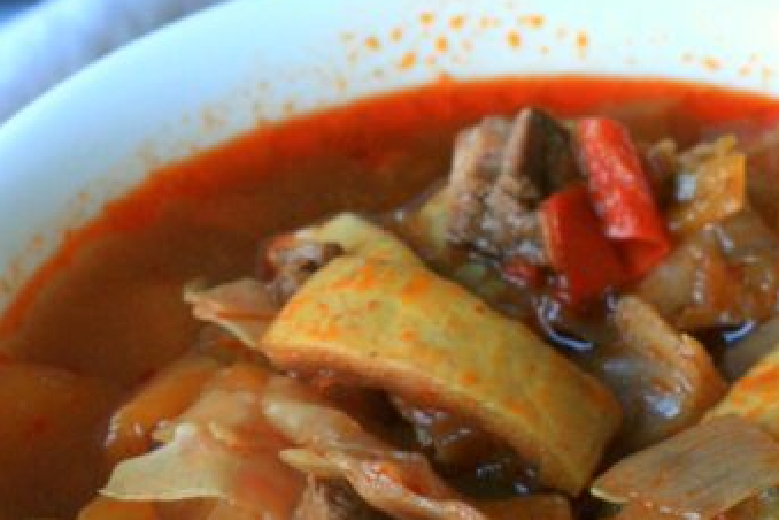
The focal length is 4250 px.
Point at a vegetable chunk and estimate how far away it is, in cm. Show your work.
Location: (442, 355)
Edges: (309, 279), (605, 445)
Apparent span = √((605 − 309)² + (445 − 279)²) = 339 px
Real span ≈ 3.8 cm
Distance = focal length × real span / apparent span = 4250 × 3.8 / 339 = 47.6 cm
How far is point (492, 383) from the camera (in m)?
0.467
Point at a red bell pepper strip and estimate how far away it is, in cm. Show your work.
Location: (621, 192)
Edges: (591, 118), (653, 268)
Apparent span = √((653 − 591)² + (268 − 118)²) = 162 px
Real span ≈ 1.9 cm
Distance = focal length × real span / apparent span = 4250 × 1.9 / 162 = 49.8 cm
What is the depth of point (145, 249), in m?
0.508
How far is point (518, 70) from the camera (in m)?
0.531
